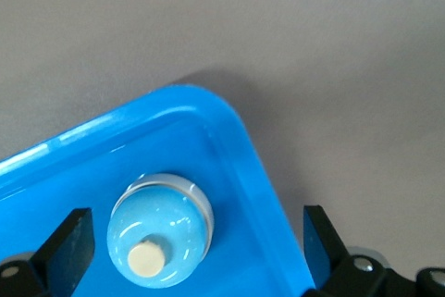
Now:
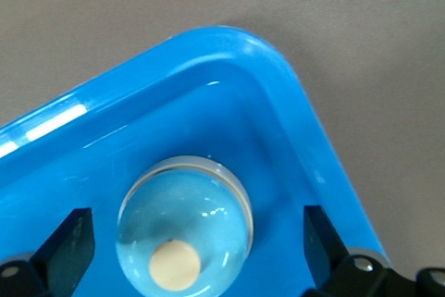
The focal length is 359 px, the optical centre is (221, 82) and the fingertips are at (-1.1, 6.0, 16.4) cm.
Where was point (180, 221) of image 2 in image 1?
[154, 227]
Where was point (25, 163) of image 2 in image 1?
[47, 170]
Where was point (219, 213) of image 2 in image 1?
[184, 221]
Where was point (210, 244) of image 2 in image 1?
[175, 244]
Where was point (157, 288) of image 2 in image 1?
[135, 274]
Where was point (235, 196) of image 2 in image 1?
[198, 208]
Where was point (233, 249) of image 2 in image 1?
[193, 248]
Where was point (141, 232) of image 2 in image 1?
[124, 233]
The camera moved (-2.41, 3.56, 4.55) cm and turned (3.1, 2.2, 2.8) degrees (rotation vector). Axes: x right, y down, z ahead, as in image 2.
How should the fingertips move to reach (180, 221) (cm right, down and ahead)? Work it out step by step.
In image 1: (154, 227)
Lens distortion: small
With the camera's turn undone = (154, 227) rotated by (-3.1, -2.2, -2.8) degrees = (146, 255)
Disparity in x = 146 - 180 = -34 px
Pixels from centre = 146 - 221 = -75 px
Depth = (focal length · move right - pixels from centre · move ahead) / disparity = (359 · (-2.41) - (-75) · 4.55) / (-34) = (-865.19 - (-341.25)) / (-34) = -523.94 / (-34) = 15.4 cm
Right of the camera = (x - centre x) · depth / focal length = (180 - 221) · 15.4 / 359 = -1.8 cm
Down from the camera = (y - centre y) · depth / focal length = (221 - 82) · 15.4 / 359 = 6.0 cm
From the fingertips = (right, down, depth) - fingertips = (-1.8, 6.0, 15.4) - (-1.1, 6.0, 16.4) = (-0.7, 0.0, -1.0) cm
Between the fingers? yes
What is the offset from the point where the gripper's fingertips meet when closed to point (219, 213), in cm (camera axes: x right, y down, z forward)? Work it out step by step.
In image 1: (184, 221)
Lens distortion: small
With the camera's turn undone = (184, 221) rotated by (-3.1, -2.2, -2.8) degrees = (177, 247)
Disparity in x = 177 - 219 = -42 px
Pixels from centre = 177 - 221 = -44 px
Depth = (focal length · move right - pixels from centre · move ahead) / disparity = (359 · (-2.41) - (-44) · 4.55) / (-42) = (-865.19 - (-200.2)) / (-42) = -664.99 / (-42) = 15.8 cm
Right of the camera = (x - centre x) · depth / focal length = (219 - 221) · 15.8 / 359 = -0.1 cm
Down from the camera = (y - centre y) · depth / focal length = (213 - 82) · 15.8 / 359 = 5.8 cm
From the fingertips = (right, down, depth) - fingertips = (-0.1, 5.8, 15.8) - (-1.1, 6.0, 16.4) = (1.0, -0.2, -0.6) cm
Between the fingers? yes
